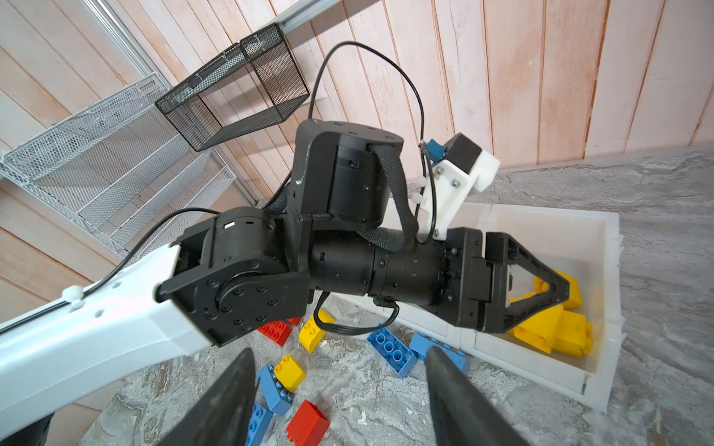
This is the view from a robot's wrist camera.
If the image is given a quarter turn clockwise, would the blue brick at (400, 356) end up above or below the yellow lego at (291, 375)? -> below
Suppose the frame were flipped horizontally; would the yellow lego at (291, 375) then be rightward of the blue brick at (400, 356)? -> yes
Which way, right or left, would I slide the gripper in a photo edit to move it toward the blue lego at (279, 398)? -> left
